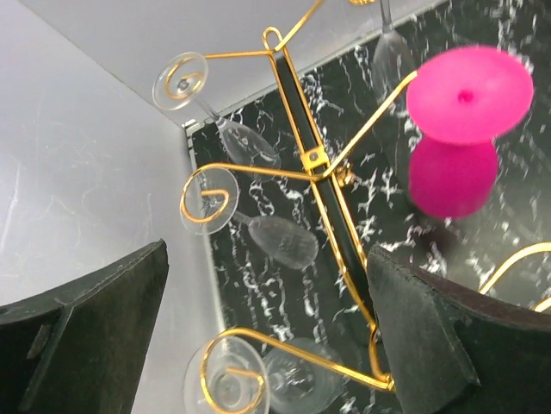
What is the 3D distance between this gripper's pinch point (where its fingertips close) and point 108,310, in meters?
0.070

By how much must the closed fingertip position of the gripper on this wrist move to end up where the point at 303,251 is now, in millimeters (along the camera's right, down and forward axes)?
(45, 35, 281)

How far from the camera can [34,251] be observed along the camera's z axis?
357mm

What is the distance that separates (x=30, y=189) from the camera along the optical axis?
1.235 feet

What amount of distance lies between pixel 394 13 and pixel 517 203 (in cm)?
39.4

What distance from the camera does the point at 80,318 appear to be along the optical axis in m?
0.081

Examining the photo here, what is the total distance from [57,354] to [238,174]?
581 millimetres

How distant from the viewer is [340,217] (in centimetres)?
24.3

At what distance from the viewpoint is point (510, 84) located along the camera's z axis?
219 millimetres

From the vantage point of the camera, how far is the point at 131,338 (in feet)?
0.364

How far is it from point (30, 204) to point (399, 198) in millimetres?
469

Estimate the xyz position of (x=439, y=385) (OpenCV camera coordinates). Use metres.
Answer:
(0.043, 0.044, 0.084)

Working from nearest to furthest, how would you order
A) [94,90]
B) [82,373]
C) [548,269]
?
[82,373] → [548,269] → [94,90]

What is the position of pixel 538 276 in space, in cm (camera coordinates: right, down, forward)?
(33.0, 8.2, 40.8)

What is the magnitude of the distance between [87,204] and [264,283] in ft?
0.946

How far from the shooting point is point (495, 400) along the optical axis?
0.218 ft

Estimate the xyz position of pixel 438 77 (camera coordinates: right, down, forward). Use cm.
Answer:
(12.1, -9.4, 23.9)

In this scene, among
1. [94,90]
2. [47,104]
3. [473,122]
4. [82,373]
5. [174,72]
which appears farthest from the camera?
[94,90]

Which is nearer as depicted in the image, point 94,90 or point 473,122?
point 473,122

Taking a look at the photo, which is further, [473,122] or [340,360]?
[340,360]

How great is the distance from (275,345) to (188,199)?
144 mm

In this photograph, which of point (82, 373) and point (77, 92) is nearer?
point (82, 373)

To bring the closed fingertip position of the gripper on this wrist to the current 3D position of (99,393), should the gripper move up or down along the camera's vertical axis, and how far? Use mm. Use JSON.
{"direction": "down", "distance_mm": 31}

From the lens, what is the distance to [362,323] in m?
0.458

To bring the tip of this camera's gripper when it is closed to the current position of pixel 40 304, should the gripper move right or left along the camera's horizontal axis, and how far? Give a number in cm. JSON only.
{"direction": "left", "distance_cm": 5.3}

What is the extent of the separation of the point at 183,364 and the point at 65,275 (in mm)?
223

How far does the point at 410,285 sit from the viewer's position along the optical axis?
0.332 ft
